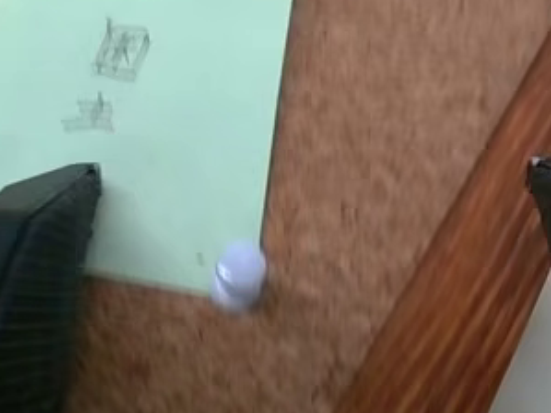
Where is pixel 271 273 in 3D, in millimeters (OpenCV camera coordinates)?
(-1, 10, 111)

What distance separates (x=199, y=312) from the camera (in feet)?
0.34

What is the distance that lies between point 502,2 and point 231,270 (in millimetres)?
93

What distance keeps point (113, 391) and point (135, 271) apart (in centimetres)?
1.7

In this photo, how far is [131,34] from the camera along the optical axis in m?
0.12

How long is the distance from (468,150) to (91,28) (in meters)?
0.07

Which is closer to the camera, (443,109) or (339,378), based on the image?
(339,378)

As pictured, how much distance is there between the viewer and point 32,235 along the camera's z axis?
79mm

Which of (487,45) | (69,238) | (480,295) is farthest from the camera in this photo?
(487,45)

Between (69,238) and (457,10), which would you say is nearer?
(69,238)

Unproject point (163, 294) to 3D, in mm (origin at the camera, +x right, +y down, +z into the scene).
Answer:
(-16, 12, 105)

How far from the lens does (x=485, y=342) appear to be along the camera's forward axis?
0.363 ft

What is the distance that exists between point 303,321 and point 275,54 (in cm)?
4.9

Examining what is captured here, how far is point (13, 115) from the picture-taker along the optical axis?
0.366ft

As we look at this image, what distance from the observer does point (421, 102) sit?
0.437 ft

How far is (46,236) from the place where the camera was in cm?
8.3

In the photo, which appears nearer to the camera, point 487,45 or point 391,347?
point 391,347

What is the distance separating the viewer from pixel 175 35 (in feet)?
0.41

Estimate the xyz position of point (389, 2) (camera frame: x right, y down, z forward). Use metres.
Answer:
(0.023, -0.041, 0.143)

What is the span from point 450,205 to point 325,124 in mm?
25

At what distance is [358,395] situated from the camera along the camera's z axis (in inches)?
4.05

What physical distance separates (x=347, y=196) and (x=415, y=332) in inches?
0.96

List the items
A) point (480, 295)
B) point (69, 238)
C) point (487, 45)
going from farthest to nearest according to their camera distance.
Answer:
1. point (487, 45)
2. point (480, 295)
3. point (69, 238)
